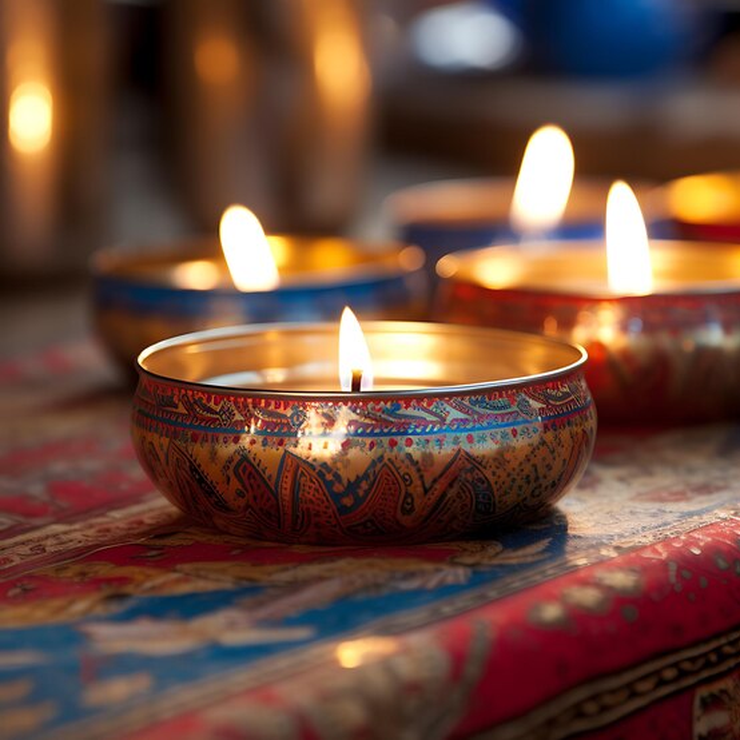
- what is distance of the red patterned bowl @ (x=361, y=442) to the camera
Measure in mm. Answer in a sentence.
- In this image, the depth of the red patterned bowl @ (x=361, y=442) is roughly 491 mm.
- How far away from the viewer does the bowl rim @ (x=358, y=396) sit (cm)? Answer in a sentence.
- The camera is separated from the bowl rim @ (x=358, y=396) by 49.2 cm.
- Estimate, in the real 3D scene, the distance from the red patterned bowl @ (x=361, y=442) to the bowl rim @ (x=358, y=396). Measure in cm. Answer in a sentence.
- A straight line from the red patterned bowl @ (x=361, y=442) to the bowl rim @ (x=358, y=396) would be 1.0 cm long.
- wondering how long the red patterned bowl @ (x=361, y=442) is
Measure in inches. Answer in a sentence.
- Taking its longest dimension, the red patterned bowl @ (x=361, y=442) measures about 3.7 in.
